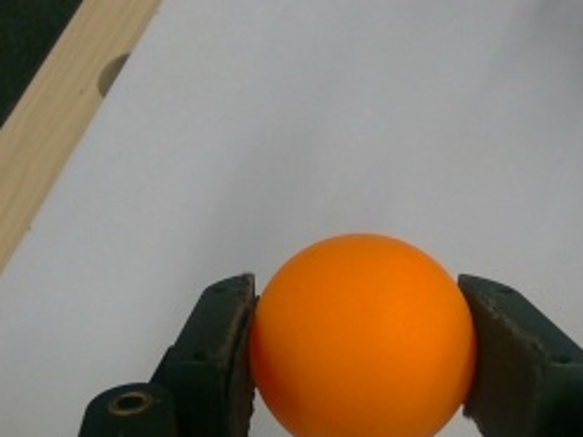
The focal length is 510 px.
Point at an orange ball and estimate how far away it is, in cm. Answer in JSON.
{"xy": [362, 336], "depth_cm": 7.3}
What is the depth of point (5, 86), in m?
1.36
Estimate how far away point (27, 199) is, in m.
0.40
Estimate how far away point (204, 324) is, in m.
0.08
